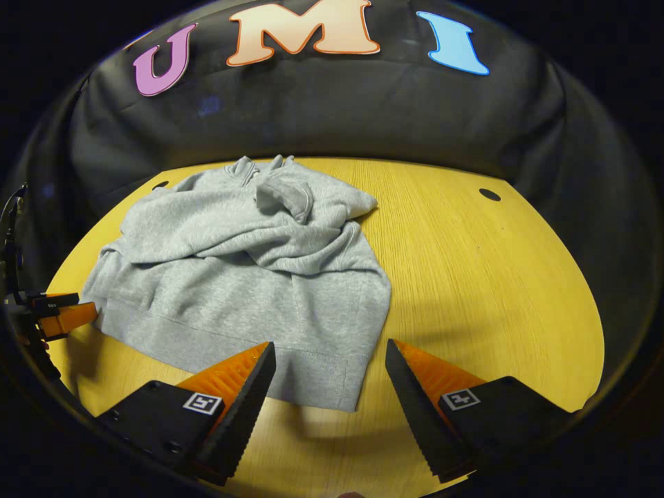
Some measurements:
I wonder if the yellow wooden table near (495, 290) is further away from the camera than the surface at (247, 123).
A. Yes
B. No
B.
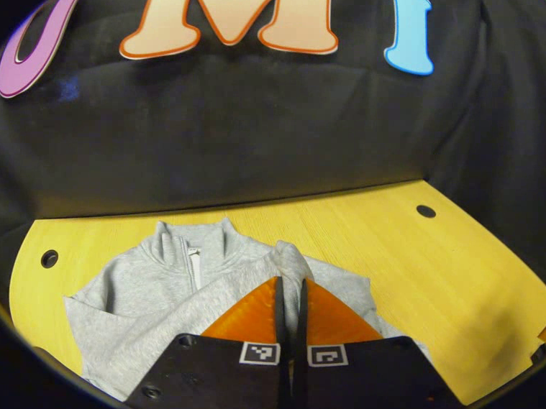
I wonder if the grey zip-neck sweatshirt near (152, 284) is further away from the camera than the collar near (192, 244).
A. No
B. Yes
A.
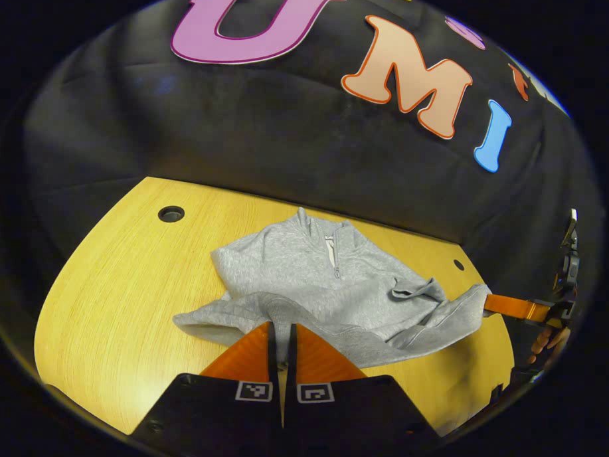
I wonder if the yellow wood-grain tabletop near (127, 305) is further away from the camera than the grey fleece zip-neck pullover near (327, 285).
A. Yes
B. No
B.
